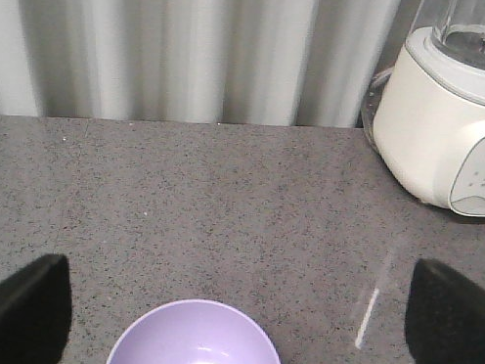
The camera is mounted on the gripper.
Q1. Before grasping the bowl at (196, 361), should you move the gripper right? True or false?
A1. false

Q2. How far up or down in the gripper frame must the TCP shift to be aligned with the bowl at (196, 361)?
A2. down 22.7 centimeters

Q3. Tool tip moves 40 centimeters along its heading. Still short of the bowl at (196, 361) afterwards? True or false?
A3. false

